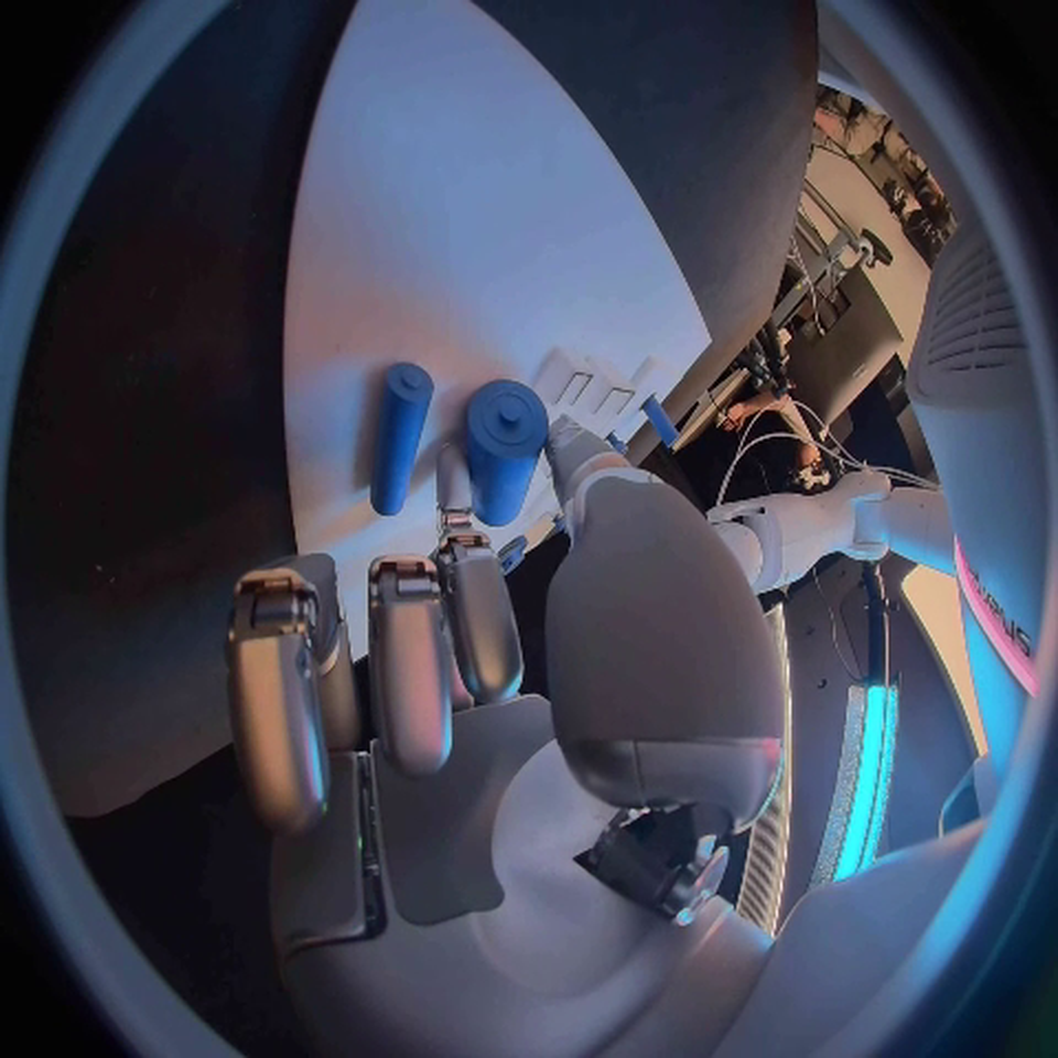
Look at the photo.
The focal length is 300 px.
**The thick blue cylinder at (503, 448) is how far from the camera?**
0.12 m

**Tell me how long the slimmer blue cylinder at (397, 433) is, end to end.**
0.05 m

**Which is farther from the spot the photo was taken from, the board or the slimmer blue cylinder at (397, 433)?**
The slimmer blue cylinder

